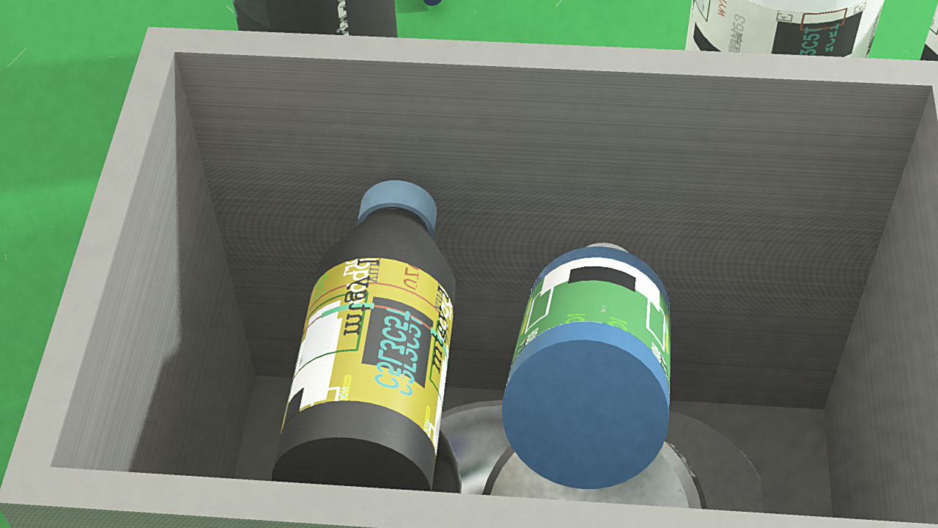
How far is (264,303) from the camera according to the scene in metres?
0.647

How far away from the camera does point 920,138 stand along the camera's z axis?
0.519 m

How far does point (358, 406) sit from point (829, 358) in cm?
27.5

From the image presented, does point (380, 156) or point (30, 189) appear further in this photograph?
point (30, 189)

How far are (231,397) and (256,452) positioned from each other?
0.036 meters

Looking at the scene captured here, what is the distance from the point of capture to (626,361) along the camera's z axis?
463mm

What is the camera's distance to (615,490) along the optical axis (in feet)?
1.724

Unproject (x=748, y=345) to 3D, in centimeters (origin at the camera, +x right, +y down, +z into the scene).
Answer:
(12.6, 3.7, 64.1)

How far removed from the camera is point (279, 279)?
631 millimetres

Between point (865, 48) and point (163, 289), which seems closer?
point (163, 289)

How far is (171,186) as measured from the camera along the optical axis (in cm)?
53.0

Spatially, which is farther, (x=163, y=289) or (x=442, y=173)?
(x=442, y=173)

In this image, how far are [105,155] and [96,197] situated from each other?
0.321 m

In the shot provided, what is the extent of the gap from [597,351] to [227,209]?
20.1 centimetres

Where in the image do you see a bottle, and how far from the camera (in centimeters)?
(373, 353), 47.0 centimeters

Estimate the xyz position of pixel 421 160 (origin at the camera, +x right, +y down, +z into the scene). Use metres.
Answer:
(-0.019, -0.041, 0.560)

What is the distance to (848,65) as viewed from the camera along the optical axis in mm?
513

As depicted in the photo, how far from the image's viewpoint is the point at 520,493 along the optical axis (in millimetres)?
534
